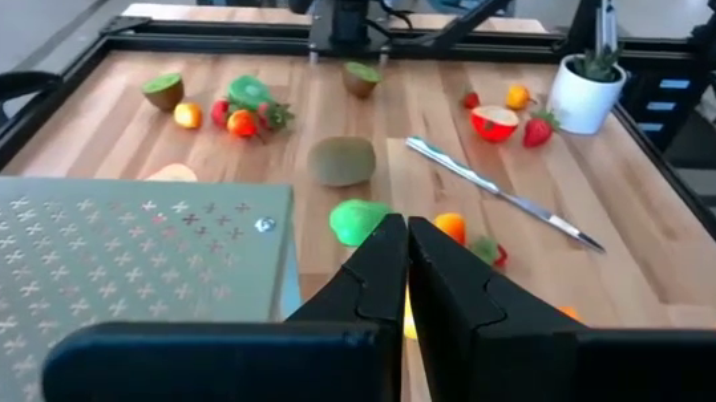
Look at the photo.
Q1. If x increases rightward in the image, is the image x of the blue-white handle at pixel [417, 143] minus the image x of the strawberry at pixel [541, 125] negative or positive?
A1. negative

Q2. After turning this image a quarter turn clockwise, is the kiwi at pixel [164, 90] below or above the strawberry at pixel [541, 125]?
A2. above

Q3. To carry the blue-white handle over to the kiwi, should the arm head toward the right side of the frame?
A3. no

